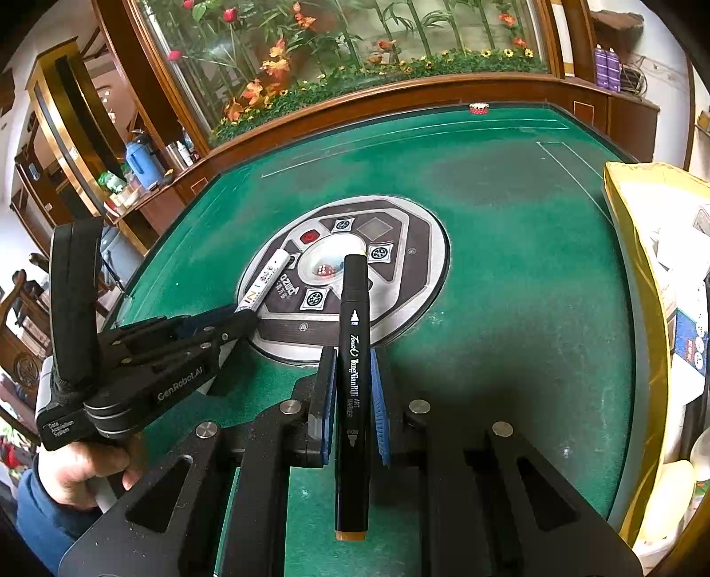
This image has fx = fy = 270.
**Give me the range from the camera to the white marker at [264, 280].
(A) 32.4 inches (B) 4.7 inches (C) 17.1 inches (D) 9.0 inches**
(D) 9.0 inches

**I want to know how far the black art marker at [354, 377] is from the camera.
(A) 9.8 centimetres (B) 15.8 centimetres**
(A) 9.8 centimetres

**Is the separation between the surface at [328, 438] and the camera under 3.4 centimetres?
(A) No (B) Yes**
(A) No

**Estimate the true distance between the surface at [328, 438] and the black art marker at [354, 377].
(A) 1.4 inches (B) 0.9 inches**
(A) 1.4 inches

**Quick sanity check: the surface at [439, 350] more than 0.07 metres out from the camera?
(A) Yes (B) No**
(A) Yes

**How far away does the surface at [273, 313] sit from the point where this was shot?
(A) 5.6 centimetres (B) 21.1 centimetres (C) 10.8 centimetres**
(B) 21.1 centimetres

